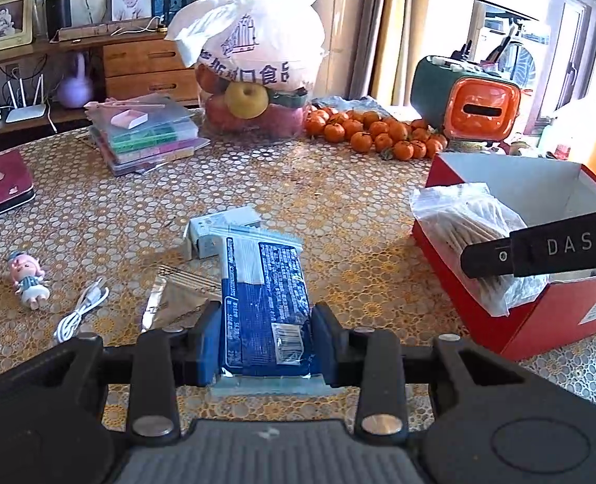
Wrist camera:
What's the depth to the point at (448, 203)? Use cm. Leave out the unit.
22.8
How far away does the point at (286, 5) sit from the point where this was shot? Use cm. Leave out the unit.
51.3
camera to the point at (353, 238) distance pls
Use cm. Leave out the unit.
45.2
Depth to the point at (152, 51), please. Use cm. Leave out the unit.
143.1
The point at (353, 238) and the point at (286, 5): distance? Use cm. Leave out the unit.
36.5
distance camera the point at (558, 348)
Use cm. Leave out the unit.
33.8
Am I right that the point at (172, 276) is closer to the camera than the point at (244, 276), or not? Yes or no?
No.
